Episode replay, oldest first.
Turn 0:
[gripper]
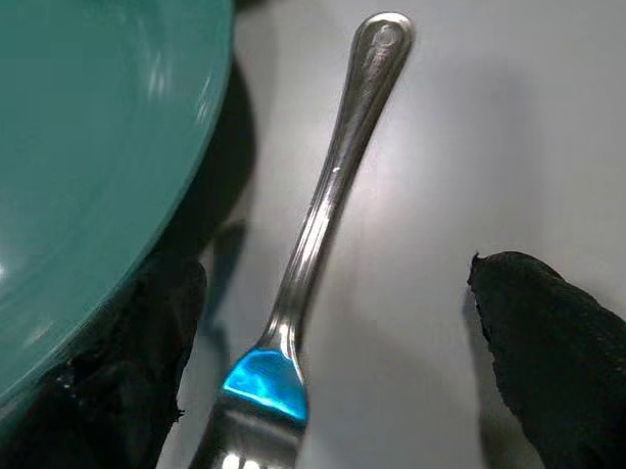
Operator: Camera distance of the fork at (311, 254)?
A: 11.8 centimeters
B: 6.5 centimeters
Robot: A
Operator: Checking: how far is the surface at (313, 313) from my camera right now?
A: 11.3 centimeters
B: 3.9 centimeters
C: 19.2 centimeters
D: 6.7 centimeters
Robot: A
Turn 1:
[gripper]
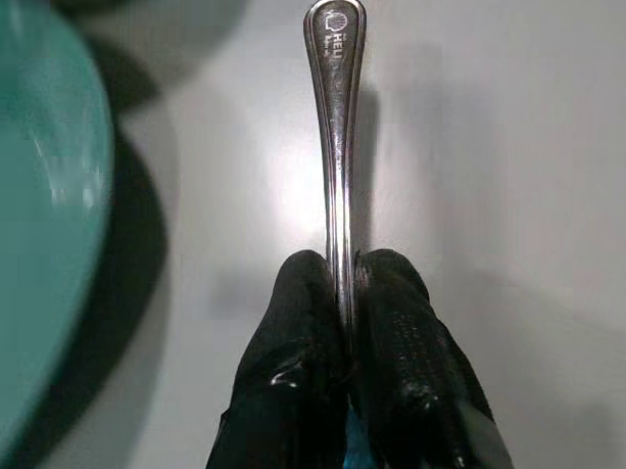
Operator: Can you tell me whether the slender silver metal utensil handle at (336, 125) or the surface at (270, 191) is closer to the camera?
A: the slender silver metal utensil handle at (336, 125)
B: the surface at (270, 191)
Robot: A
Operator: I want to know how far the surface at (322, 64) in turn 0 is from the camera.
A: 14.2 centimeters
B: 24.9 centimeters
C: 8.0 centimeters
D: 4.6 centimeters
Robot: A
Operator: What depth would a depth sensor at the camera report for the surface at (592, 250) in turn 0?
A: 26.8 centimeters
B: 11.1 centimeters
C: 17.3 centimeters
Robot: B
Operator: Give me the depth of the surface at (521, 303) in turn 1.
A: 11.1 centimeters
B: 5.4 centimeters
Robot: A
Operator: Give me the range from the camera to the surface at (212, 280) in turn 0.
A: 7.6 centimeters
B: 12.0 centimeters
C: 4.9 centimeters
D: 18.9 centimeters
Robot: B
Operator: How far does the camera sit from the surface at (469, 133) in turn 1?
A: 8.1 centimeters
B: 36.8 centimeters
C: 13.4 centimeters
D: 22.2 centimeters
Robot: C
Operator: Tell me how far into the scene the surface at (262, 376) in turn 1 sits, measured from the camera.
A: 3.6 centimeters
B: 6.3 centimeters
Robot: B
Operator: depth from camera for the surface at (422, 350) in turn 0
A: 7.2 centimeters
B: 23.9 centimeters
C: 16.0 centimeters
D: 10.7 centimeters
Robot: D
